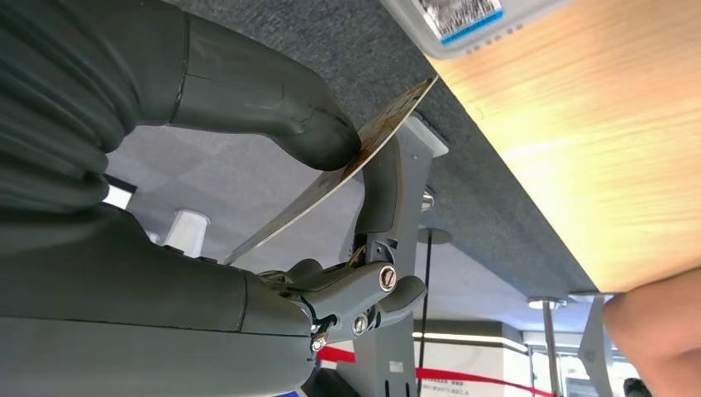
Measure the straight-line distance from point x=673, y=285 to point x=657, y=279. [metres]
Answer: 0.018 m
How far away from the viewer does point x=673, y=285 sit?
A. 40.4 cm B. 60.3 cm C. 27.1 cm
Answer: A. 40.4 cm
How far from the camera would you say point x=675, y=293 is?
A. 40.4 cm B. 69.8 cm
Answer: A. 40.4 cm
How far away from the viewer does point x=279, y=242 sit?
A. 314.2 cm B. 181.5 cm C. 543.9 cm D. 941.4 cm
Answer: A. 314.2 cm
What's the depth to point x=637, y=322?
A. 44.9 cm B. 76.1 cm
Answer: A. 44.9 cm
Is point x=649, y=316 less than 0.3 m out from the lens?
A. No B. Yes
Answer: A. No
